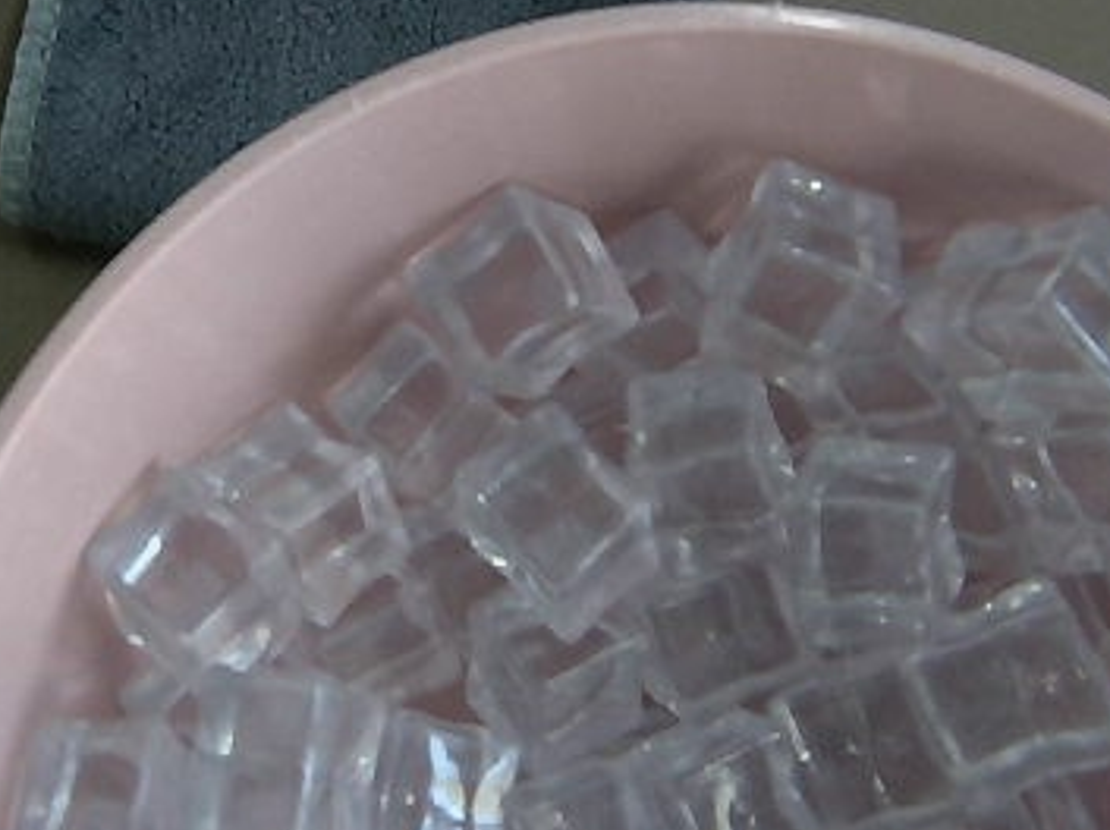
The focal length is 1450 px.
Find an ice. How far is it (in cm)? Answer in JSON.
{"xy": [517, 293], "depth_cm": 20.4}
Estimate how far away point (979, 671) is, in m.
0.202
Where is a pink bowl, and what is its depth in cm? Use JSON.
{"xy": [621, 108], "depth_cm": 19.3}
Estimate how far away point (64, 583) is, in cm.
19.4
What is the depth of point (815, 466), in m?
0.203
